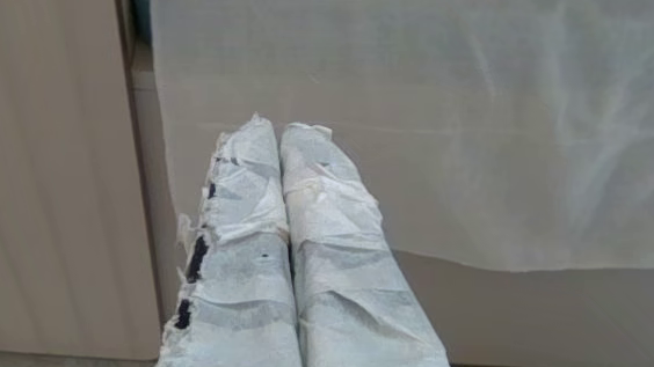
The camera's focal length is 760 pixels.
Q1. Estimate how far from the lens pixel 164,71 is. In centimetres, please. Digits only.
A1. 46.2

Q2. So is pixel 26,130 further from the camera than 70 cm, would you say? Yes or no?
A2. No

Q3. I need to know if pixel 629,134 is closer than 30 cm to the camera. Yes or no?
A3. No

